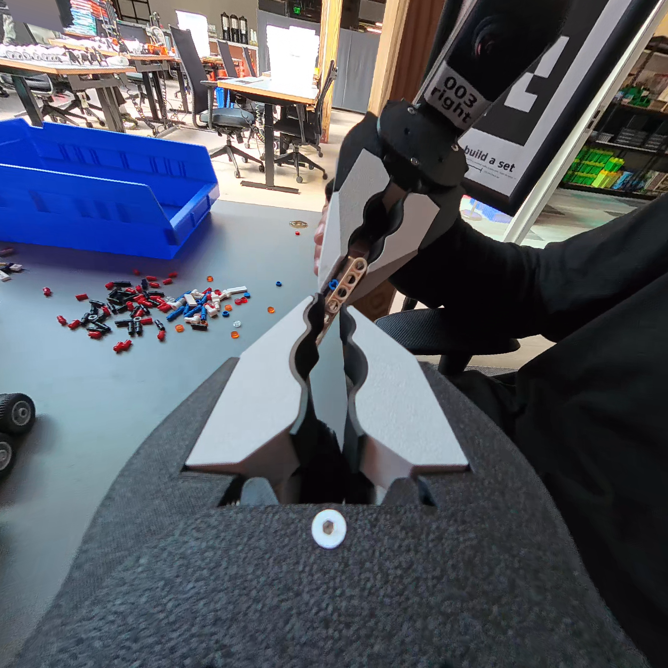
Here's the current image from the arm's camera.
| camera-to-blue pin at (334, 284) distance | 15.7 centimetres. |
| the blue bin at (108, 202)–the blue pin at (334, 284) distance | 34.2 centimetres. |
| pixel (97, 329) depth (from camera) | 28.2 centimetres. |
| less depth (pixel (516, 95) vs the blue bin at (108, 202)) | The blue bin at (108, 202). |
